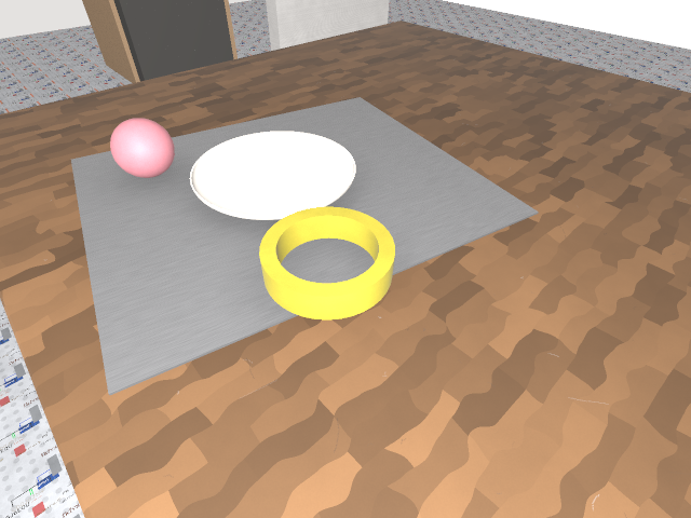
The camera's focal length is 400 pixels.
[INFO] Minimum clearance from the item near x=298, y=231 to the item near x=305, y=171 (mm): 9
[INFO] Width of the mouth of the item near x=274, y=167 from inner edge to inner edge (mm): 157
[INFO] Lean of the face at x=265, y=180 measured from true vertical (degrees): 90
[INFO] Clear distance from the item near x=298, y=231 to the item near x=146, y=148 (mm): 154
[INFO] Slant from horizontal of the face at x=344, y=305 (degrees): 90
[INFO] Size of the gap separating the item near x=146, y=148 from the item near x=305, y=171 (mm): 23
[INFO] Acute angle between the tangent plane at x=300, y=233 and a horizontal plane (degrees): 90
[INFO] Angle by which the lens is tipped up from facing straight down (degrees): 47
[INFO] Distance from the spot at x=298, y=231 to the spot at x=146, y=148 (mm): 173
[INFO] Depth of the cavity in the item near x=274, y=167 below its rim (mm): 14
